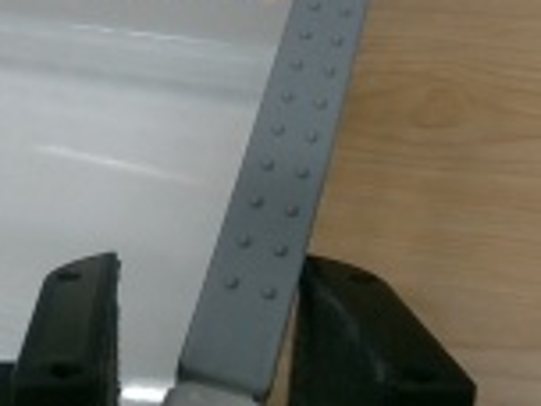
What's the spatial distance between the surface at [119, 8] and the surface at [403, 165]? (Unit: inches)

Around 3.8 in.

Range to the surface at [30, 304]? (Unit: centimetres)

Around 18.7 cm.

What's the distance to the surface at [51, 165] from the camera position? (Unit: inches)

Around 8.4 in.

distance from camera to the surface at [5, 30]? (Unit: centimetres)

Around 24.2 cm.

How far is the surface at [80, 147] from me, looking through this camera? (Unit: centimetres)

Around 21.6 cm.

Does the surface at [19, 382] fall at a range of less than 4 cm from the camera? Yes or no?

No.

